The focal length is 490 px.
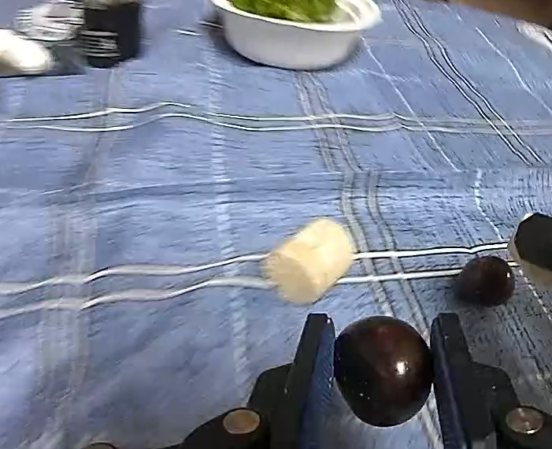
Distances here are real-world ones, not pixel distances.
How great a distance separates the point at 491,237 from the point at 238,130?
0.17m

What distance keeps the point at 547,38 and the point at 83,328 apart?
63.0 centimetres

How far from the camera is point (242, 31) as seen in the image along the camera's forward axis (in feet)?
1.18

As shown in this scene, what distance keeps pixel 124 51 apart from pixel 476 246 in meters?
0.30

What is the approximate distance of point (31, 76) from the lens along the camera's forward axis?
328 mm

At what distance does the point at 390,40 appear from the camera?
450 mm

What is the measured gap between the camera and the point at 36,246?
0.722 ft

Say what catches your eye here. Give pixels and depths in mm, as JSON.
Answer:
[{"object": "dark round fruit", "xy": [383, 371], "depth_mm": 109}, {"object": "blue checked tablecloth", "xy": [197, 176], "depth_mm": 267}, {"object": "black cup", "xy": [112, 31], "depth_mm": 348}]

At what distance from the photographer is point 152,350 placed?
18.7 cm

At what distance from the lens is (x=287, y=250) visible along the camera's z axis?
0.667 ft

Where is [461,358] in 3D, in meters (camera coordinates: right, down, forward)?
(0.038, 0.028, 0.093)

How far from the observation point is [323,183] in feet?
0.90

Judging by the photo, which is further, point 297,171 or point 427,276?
point 297,171

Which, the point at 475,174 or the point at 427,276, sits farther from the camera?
the point at 475,174

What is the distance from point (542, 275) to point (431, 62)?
0.32 metres

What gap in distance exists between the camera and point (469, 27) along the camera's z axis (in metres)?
0.51

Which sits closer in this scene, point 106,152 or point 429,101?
point 106,152

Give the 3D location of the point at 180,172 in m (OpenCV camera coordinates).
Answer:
(-0.054, -0.028, 0.268)
